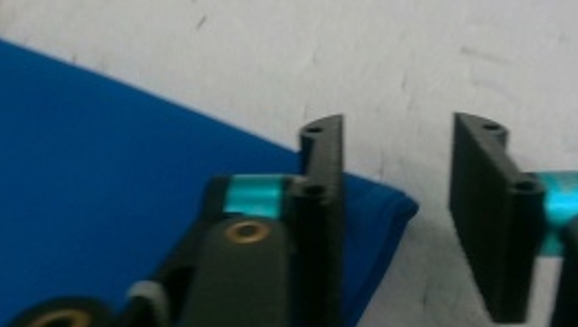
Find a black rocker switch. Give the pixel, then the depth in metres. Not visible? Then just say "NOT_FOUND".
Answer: NOT_FOUND
Locate a blue cloth with one point. Not visible? Then just say "NOT_FOUND".
Answer: 49,169
I'd like the distance from the camera to the spot at pixel 173,135.
Answer: 0.138m
